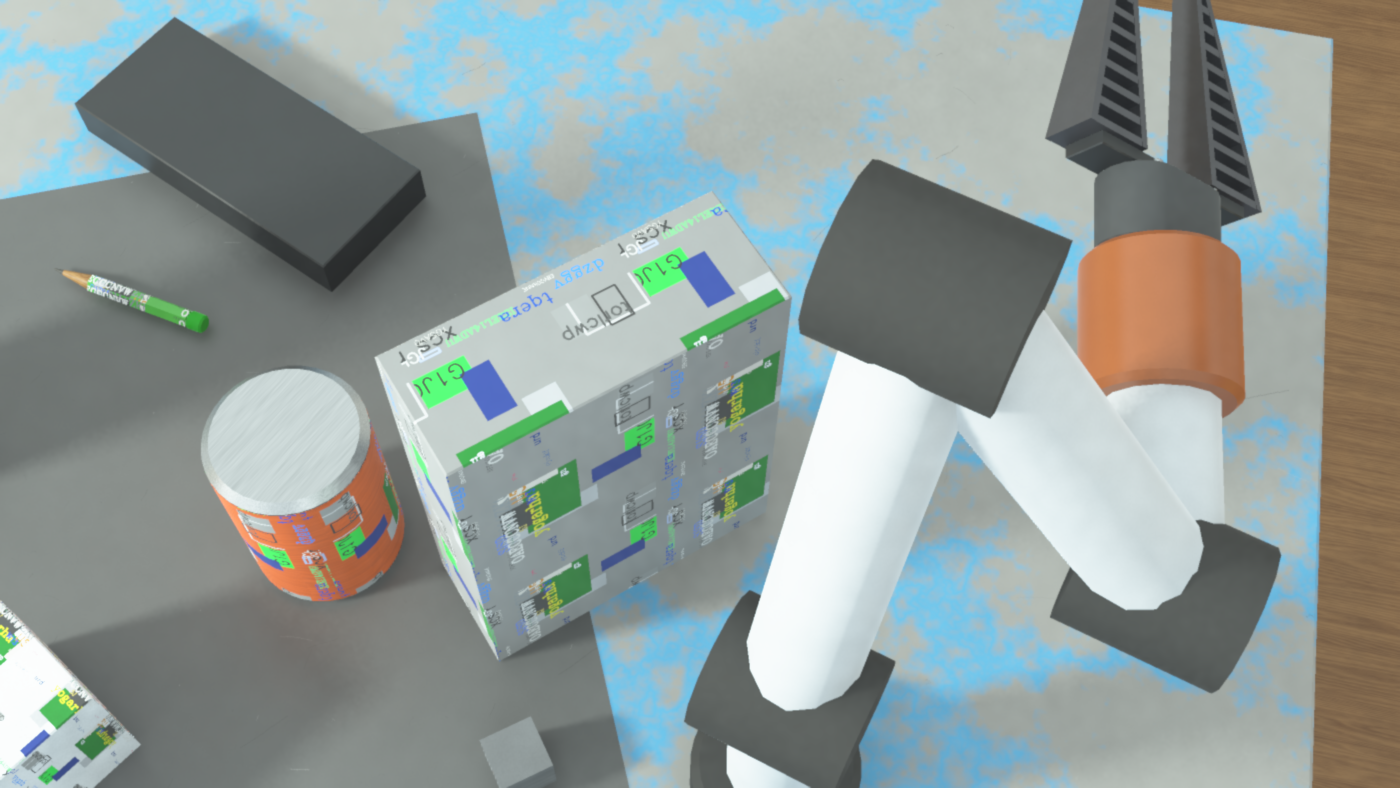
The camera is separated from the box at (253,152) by 87.9 cm.
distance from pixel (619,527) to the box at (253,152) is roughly 32.6 cm
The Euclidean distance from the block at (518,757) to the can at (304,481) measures 15.7 cm.
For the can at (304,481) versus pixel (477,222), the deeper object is pixel (477,222).
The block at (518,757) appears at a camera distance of 72.2 cm.
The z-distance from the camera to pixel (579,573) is 73.6 cm.
